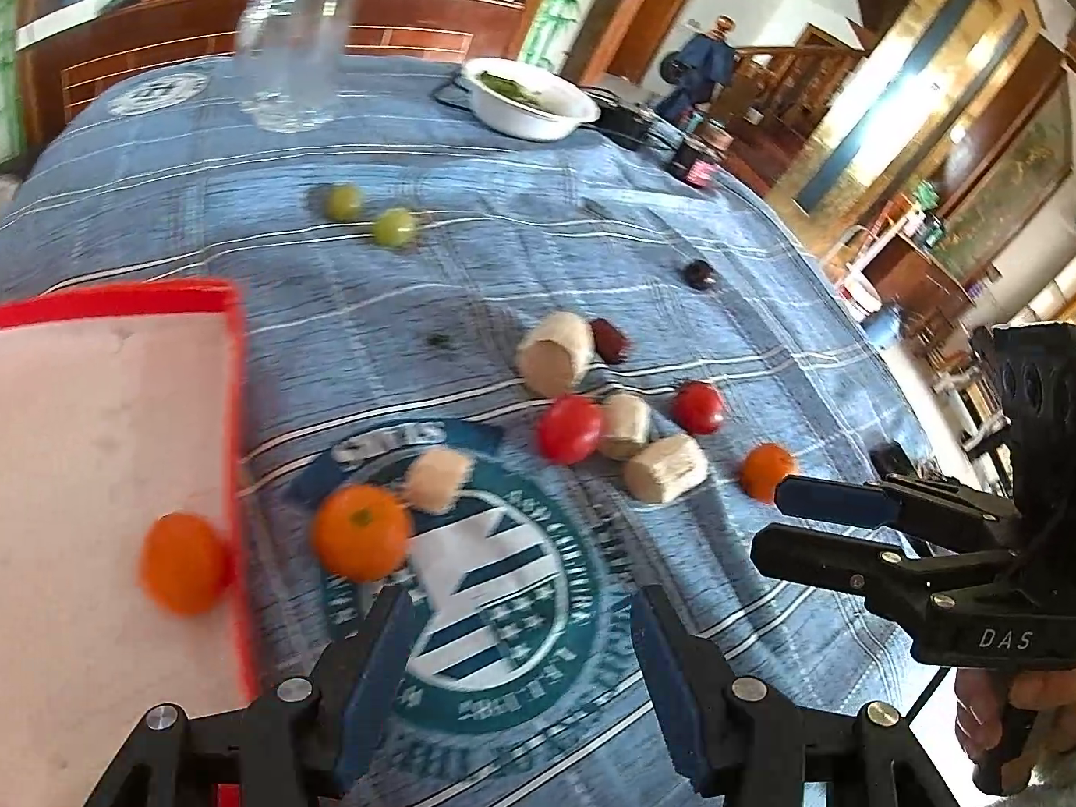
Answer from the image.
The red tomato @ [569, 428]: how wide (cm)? ~3.1 centimeters
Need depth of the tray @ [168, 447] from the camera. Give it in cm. ~16.4 centimeters
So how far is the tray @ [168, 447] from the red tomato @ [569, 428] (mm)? ~179 millimeters
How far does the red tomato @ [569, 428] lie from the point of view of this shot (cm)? ~21.7 centimeters
